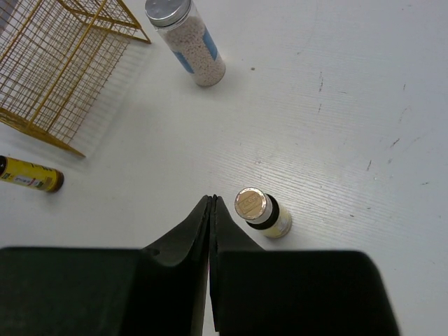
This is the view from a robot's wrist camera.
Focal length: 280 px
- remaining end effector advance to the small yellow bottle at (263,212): 3.4cm
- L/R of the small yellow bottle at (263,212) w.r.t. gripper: right
